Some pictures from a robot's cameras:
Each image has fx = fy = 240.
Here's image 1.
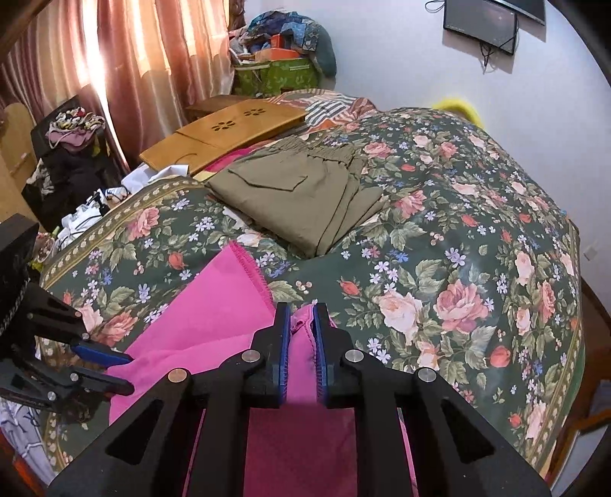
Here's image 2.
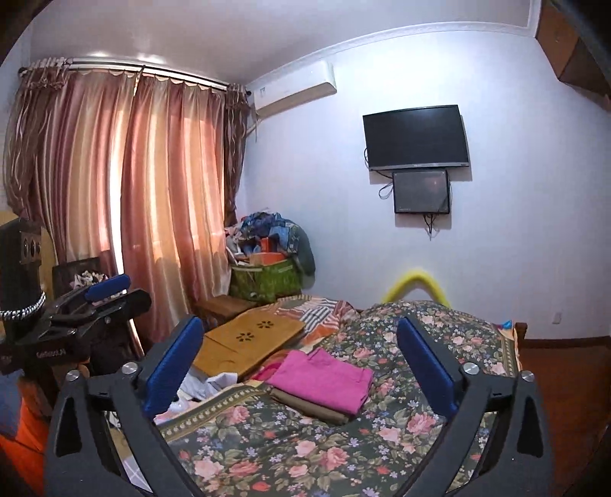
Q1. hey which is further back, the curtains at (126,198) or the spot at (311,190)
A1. The spot at (311,190), I'd say.

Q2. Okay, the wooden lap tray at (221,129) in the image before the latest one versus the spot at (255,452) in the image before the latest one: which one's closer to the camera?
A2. The spot at (255,452) in the image before the latest one, by the look of it.

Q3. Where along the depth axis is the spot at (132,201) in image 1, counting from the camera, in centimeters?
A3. It's 29.3 centimeters away.

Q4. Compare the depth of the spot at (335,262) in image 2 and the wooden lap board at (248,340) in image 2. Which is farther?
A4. The farther one is the spot at (335,262) in image 2.

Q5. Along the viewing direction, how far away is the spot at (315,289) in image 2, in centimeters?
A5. Its depth is about 205.0 centimeters.

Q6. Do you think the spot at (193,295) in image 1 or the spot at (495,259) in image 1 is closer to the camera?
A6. The closer one is the spot at (193,295) in image 1.

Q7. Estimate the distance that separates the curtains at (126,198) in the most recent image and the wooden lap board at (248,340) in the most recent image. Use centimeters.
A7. Approximately 134.5 centimeters.

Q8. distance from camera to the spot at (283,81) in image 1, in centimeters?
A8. That's 117.1 centimeters.

